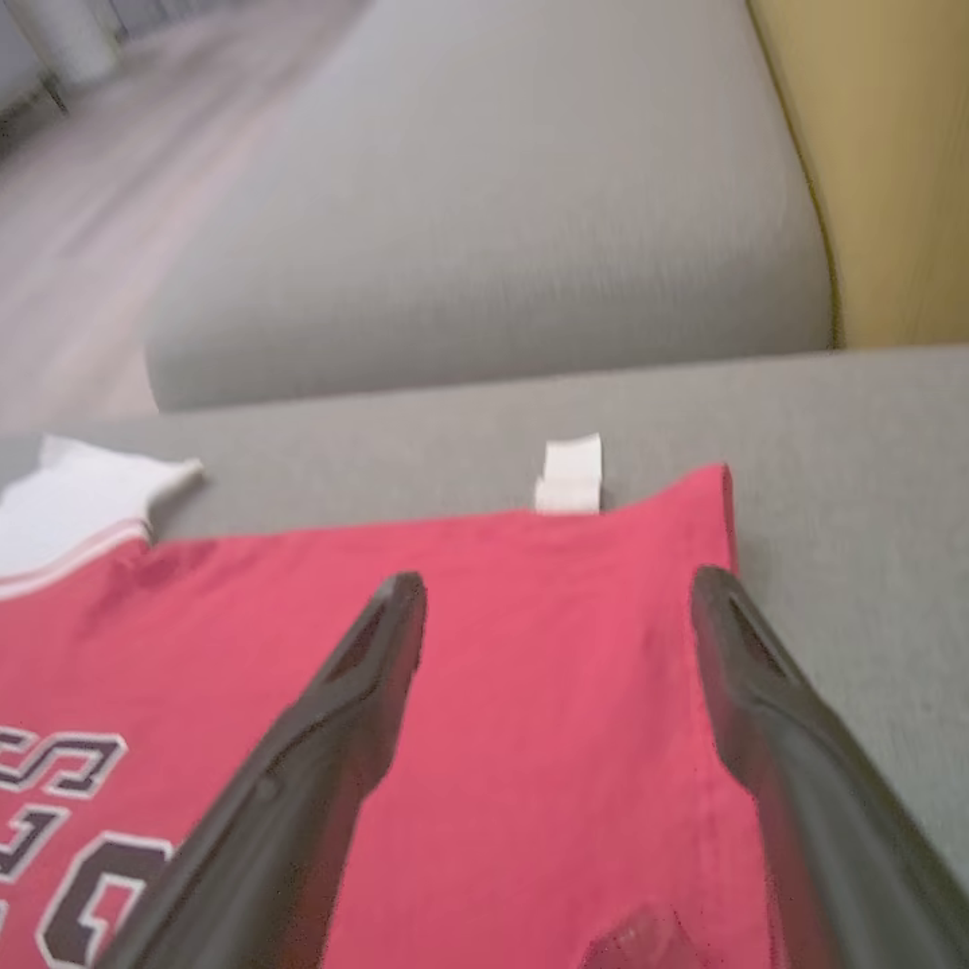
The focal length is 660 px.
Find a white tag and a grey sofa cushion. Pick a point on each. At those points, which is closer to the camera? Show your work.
White tag: pixel (567, 489), depth ~ 27.1 cm
Grey sofa cushion: pixel (520, 210), depth ~ 48.5 cm
Compare the depths: 27.1 < 48.5
Answer: white tag
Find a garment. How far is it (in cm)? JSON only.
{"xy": [70, 664], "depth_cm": 26.9}
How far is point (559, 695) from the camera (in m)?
0.216
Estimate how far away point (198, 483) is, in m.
0.341
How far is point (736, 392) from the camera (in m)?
0.315
